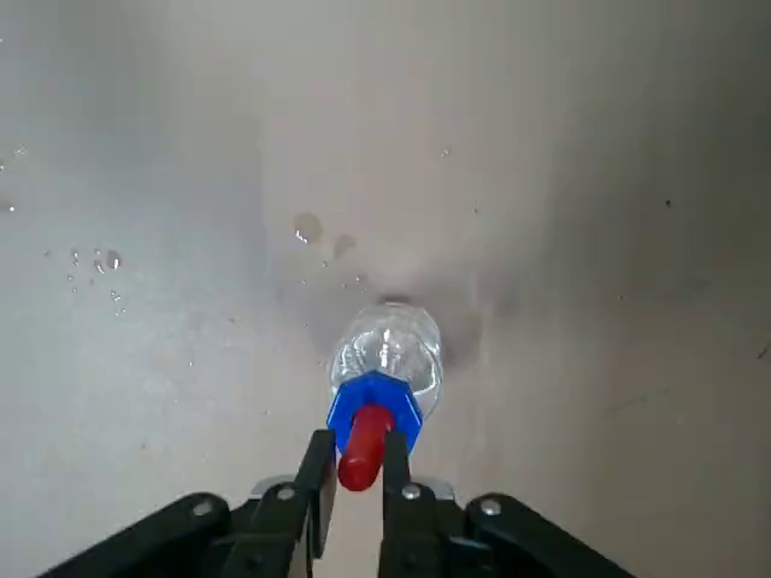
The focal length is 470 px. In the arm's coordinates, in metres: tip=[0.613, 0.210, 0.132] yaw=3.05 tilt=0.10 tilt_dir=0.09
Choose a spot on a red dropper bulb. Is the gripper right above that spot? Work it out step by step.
Red dropper bulb: pixel (357, 470)
Where the gripper would land: (361, 454)
Error right in the image ≈ 0.001 m
Error up in the image ≈ 0.002 m
Image right, in the arm's axes = (cos(yaw), sin(yaw)) = (cos(3.05), sin(3.05)) = (-0.996, 0.091)
Image up, in the arm's axes = (-sin(yaw), cos(yaw)) = (-0.091, -0.996)
Move = error right × image right + error up × image up = 0.001 × (-0.996, 0.091) + 0.002 × (-0.091, -0.996) = (-0.001, -0.002) m
Goal = tip + move = (0.613, 0.210) + (-0.001, -0.002) = (0.612, 0.208) m
Length of the move = √((-0.001)² + (-0.002)²) = 0.002 m
Lined up (within 0.02 m)? 0.002 < 0.02, so yes
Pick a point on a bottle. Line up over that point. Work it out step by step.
Bottle: pixel (392, 340)
Where the gripper would land: (361, 454)
Error right in the image ≈ 0.004 m
Error up in the image ≈ 0.022 m
Image right, in the arm's axes = (cos(yaw), sin(yaw)) = (cos(3.05), sin(3.05)) = (-0.996, 0.091)
Image up, in the arm's axes = (-sin(yaw), cos(yaw)) = (-0.091, -0.996)
Move = error right × image right + error up × image up = 0.004 × (-0.996, 0.091) + 0.022 × (-0.091, -0.996) = (-0.006, -0.022) m
Goal = tip + move = (0.613, 0.210) + (-0.006, -0.022) = (0.607, 0.188) m
Length of the move = √((-0.006)² + (-0.022)²) = 0.023 m
Lined up before the move (within 0.02 m)? 0.023 ≥ 0.02, so no
